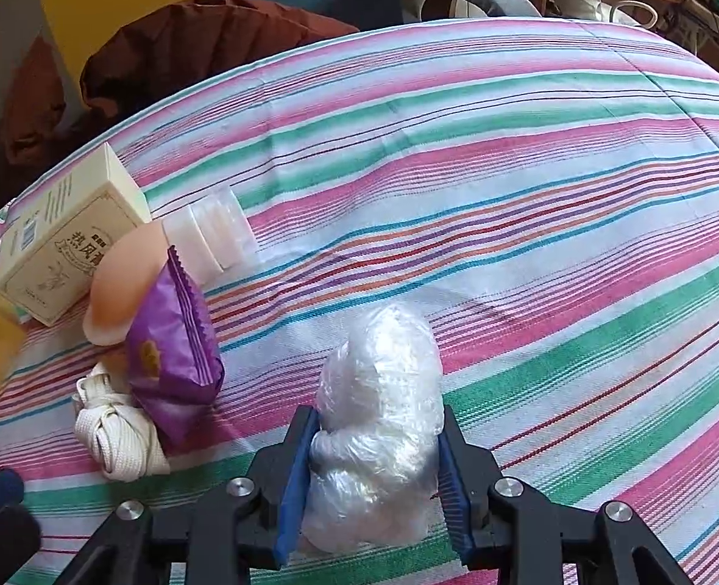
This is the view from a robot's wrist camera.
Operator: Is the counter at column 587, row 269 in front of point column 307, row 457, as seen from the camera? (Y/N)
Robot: N
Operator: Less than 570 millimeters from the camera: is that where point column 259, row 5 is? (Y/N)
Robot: Y
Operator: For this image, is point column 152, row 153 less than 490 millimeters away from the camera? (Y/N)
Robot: Y
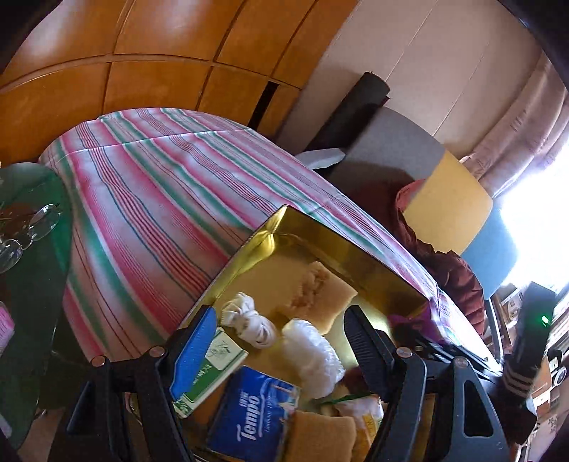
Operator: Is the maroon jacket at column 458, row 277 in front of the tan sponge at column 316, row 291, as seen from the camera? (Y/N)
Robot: N
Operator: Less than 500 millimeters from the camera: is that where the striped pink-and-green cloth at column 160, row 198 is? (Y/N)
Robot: Y
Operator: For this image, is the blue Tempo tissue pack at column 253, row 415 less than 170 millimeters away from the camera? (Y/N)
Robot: Y
